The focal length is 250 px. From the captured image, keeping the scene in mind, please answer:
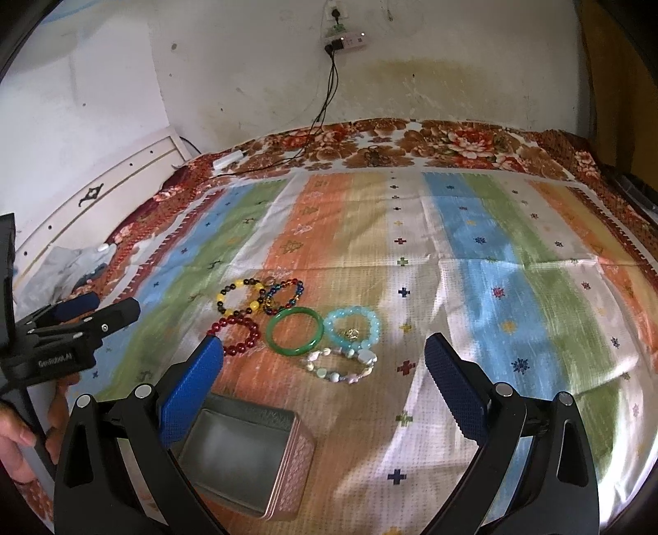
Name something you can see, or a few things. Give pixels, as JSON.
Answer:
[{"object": "pearl-style bracelet", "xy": [341, 364]}]

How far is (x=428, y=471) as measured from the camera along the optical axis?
15.3 centimetres

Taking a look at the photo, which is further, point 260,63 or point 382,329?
point 260,63

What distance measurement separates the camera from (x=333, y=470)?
17.1cm

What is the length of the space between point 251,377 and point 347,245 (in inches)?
10.28

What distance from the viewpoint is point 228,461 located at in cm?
18.2

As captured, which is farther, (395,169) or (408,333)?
(395,169)

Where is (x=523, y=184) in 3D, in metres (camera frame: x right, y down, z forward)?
(0.564, -0.247, 0.536)

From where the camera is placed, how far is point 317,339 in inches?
11.52

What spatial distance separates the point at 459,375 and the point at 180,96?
149.9cm

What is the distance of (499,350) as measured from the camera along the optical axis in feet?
0.758

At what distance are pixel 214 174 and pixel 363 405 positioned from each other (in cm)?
101.5

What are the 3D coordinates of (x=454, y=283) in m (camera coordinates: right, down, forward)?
(0.174, 0.019, 0.318)

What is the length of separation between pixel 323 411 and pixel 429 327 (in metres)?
0.154

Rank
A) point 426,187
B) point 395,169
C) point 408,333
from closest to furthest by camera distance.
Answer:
point 408,333, point 426,187, point 395,169

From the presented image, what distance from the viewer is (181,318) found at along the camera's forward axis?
34.9cm

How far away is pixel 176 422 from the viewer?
0.202 feet

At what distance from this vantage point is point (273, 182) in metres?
0.727
